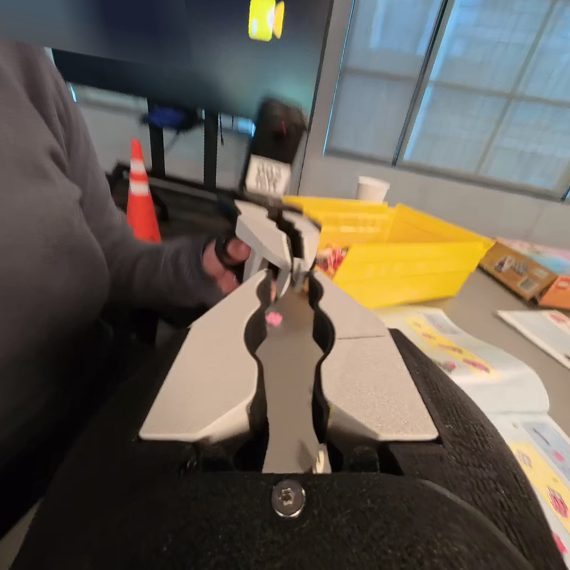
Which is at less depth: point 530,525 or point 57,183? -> point 530,525
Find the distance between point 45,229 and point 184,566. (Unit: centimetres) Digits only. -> 29
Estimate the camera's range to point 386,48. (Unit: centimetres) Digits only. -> 256
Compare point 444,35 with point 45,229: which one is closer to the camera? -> point 45,229
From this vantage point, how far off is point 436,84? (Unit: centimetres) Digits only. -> 256
